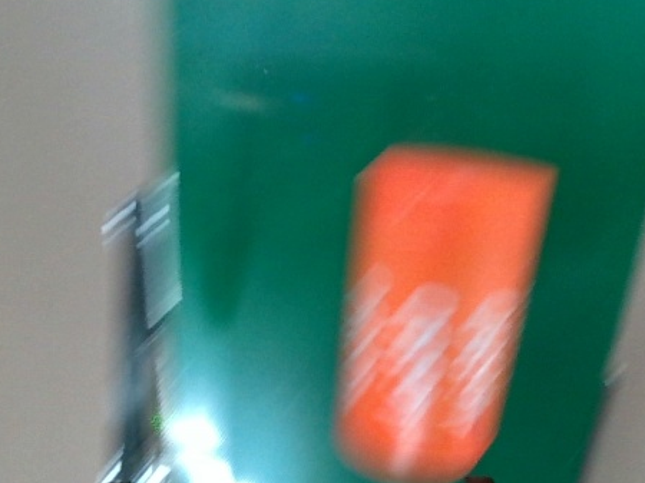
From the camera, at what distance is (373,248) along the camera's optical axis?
0.17 m

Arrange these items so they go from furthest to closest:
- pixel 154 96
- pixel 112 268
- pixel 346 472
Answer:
1. pixel 112 268
2. pixel 154 96
3. pixel 346 472

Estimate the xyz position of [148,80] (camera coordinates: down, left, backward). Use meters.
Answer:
(-0.066, 0.072, -0.236)

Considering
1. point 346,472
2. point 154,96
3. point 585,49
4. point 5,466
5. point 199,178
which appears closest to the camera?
point 585,49

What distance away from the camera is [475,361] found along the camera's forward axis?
16.8cm

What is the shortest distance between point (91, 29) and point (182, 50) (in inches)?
3.60

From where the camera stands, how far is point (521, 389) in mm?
186

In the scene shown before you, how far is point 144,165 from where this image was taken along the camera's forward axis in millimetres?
246

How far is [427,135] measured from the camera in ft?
0.54

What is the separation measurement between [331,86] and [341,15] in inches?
0.75

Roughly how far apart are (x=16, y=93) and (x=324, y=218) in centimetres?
15.6

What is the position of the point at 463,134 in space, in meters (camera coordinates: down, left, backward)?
(-0.031, -0.041, -0.164)

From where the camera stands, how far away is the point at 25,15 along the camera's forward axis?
0.23m

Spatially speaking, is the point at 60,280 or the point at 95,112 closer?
the point at 95,112

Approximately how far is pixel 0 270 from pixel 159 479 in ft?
0.42

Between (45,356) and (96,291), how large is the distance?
0.05 metres

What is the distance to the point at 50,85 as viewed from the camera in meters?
0.24

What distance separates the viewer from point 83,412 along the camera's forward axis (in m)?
0.28

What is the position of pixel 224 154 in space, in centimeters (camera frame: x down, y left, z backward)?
(-2.6, 3.0, -17.3)

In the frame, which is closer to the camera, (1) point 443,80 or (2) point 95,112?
(1) point 443,80

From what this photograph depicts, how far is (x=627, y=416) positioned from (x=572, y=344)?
0.386 feet

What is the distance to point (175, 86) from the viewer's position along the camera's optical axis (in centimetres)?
16.8

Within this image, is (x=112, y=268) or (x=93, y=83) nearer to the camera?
(x=93, y=83)
